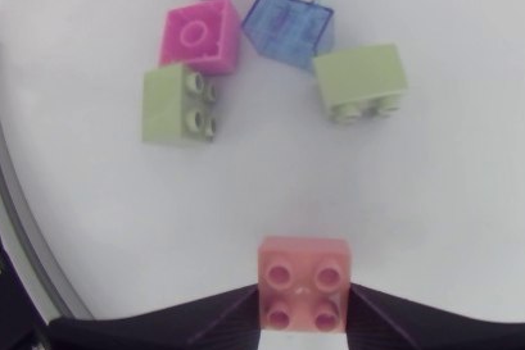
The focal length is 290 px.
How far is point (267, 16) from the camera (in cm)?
9.3
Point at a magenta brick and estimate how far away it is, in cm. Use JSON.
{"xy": [202, 33], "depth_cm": 10.8}
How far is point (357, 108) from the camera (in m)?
0.103
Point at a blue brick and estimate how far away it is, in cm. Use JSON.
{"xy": [290, 23], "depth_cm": 9.3}
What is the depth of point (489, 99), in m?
0.116
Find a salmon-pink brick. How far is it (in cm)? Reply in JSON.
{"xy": [307, 282], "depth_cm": 9.3}
